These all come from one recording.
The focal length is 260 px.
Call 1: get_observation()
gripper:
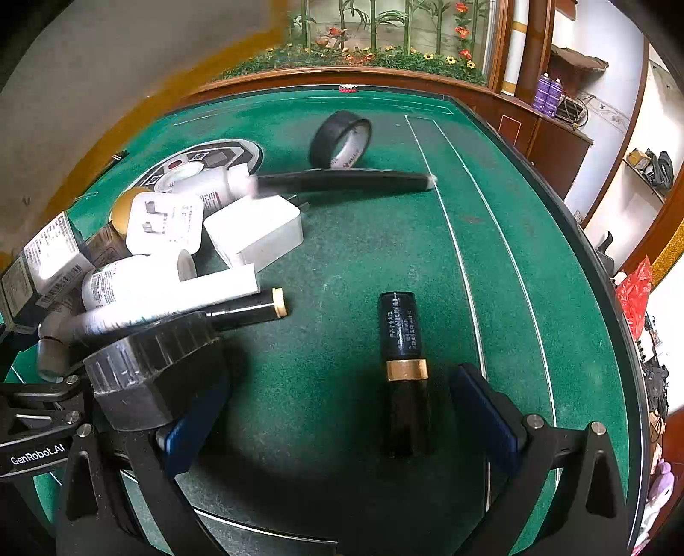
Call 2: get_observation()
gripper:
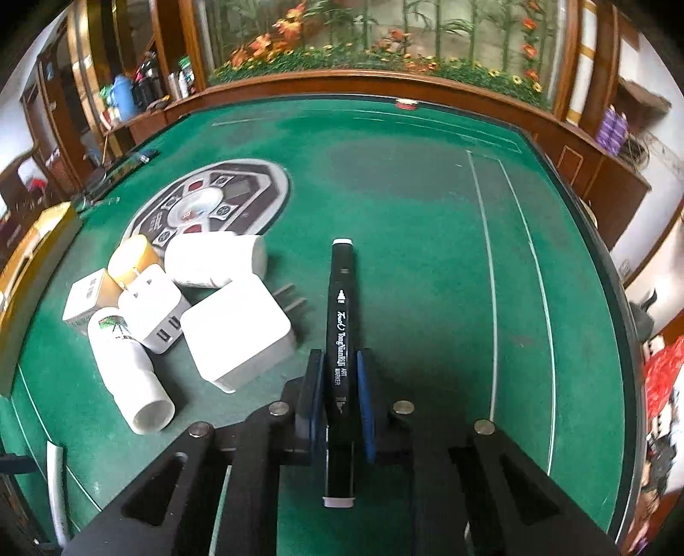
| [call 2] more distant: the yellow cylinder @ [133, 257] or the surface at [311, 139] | the surface at [311, 139] |
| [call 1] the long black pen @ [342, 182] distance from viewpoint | 184 mm |
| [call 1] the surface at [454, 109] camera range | 408 mm |
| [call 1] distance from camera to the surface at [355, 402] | 114 mm |
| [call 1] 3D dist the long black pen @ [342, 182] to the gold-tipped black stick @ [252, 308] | 114 mm |
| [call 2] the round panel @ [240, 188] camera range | 226 mm |
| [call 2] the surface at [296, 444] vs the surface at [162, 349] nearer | the surface at [296, 444] |
